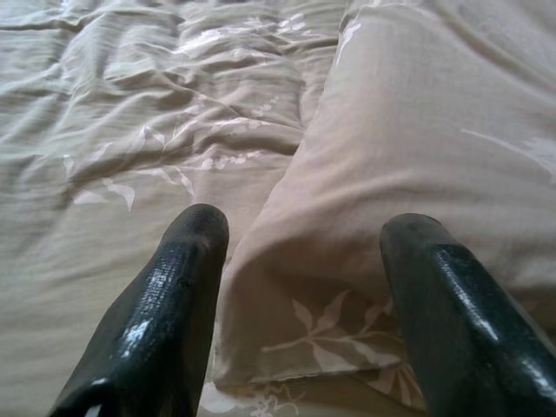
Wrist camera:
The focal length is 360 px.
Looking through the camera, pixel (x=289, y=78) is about 0.43 m away.
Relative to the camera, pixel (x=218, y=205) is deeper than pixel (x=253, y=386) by 0.08 m.
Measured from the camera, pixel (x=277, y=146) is 0.36 m away.
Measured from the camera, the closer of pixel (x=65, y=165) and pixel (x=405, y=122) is pixel (x=405, y=122).
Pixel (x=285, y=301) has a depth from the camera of 0.23 m.
